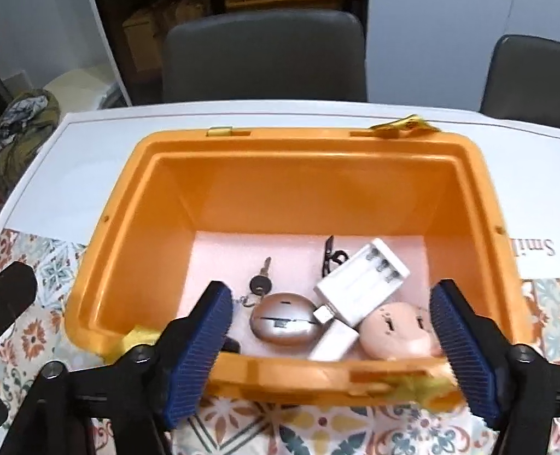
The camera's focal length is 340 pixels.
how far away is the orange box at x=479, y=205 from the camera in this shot 21.0 centimetres
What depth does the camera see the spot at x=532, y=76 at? 40.4 centimetres
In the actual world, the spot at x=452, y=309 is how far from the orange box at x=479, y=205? 15.5 centimetres
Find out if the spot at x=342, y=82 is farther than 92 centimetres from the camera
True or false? false
